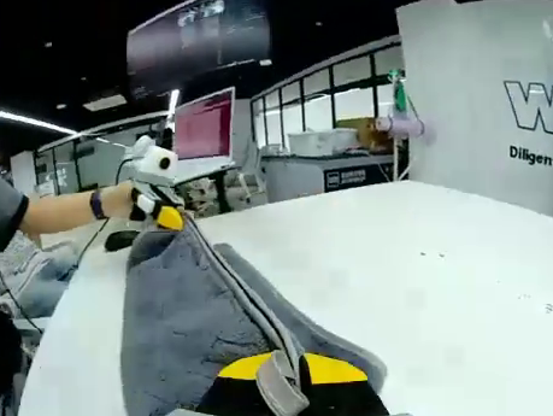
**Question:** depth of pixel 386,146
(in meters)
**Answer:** 2.403

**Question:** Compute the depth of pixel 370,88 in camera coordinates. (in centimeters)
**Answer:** 340.9

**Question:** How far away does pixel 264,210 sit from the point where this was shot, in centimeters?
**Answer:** 69.9

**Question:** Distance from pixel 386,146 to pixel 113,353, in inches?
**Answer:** 105.4

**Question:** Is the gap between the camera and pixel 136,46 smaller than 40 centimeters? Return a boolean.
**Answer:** false

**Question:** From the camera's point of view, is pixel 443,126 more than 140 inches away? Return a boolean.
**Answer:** false

